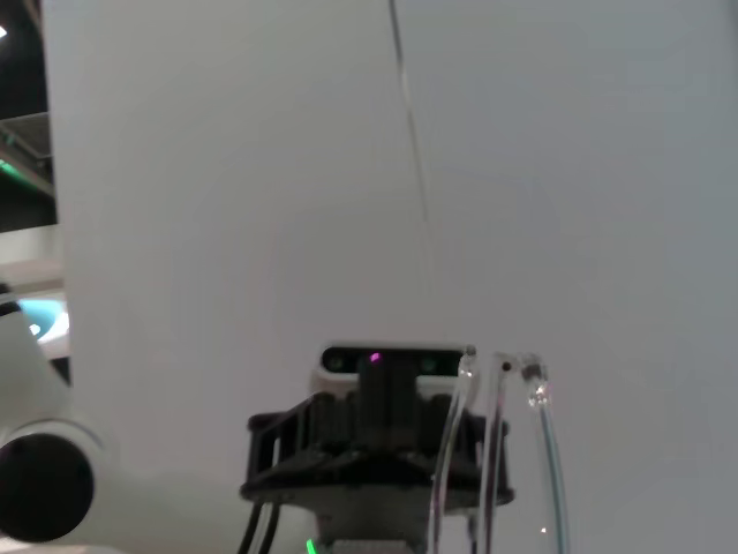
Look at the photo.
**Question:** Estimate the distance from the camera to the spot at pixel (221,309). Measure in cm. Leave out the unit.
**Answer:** 74.2

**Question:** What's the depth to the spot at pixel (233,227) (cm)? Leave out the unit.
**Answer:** 75.5

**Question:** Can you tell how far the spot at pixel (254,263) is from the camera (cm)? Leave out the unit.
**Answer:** 74.8

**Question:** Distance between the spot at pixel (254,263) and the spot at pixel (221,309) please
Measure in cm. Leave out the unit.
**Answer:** 6.0

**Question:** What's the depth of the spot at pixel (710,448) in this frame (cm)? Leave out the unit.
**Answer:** 70.5

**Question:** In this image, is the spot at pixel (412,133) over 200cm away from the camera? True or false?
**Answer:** false

